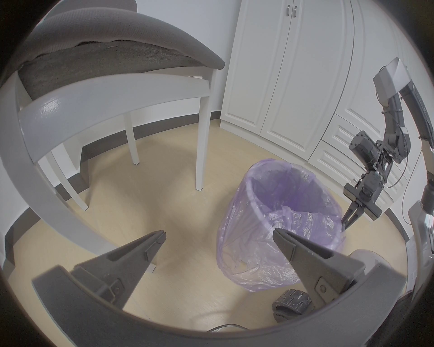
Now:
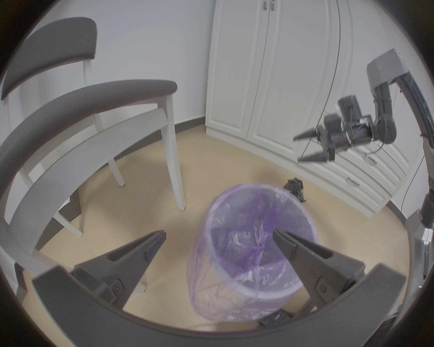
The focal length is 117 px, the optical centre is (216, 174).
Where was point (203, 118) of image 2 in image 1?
[218, 112]
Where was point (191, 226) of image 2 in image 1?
[208, 206]
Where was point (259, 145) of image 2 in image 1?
[272, 141]
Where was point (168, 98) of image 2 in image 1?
[214, 73]
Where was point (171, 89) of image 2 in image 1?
[219, 65]
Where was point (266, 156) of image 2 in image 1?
[278, 153]
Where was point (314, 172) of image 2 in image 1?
[322, 171]
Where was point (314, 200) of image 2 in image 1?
hidden
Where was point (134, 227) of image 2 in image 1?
[147, 203]
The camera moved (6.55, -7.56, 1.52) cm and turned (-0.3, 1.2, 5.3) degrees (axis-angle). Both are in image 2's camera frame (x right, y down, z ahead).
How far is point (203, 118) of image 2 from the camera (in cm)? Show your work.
In image 1: (218, 112)
Lens distortion: too large to triangulate
Depth by eye ~ 120.1 cm
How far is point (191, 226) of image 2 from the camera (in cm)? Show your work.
In image 1: (208, 206)
Lens distortion: too large to triangulate
Depth by eye ~ 41.0 cm
